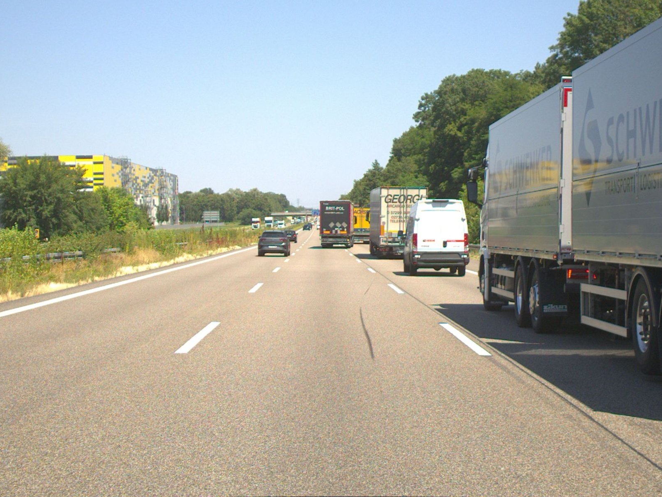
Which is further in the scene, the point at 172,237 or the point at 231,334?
the point at 172,237

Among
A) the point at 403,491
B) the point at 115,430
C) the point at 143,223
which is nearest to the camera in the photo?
the point at 403,491

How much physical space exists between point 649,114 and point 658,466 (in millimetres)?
5923

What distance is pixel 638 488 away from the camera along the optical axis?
334 inches

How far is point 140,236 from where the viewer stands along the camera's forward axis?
193ft

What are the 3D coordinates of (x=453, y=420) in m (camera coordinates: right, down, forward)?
(1.00, 1.39, 11.55)

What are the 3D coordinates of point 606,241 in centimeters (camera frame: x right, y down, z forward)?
(320, -8, 1644)

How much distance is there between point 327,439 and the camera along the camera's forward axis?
34.2 ft

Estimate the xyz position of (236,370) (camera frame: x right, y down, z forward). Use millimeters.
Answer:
(-1028, 1321, 15490)

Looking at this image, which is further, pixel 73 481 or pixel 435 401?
pixel 435 401

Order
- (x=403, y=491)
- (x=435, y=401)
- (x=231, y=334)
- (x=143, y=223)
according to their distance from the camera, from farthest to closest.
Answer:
(x=143, y=223) > (x=231, y=334) > (x=435, y=401) > (x=403, y=491)

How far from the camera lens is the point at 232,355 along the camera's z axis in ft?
56.8

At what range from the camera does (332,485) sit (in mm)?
8590

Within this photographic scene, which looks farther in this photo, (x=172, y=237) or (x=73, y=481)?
(x=172, y=237)

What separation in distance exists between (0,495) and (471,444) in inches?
142

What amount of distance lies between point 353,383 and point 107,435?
4.14 m

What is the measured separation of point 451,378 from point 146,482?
662 centimetres

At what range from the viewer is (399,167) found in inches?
3009

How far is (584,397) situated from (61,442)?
519 cm

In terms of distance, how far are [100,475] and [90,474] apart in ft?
0.45

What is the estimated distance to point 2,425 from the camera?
36.0 feet

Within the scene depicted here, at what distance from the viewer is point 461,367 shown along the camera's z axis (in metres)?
16.3

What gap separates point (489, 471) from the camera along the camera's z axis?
908 centimetres
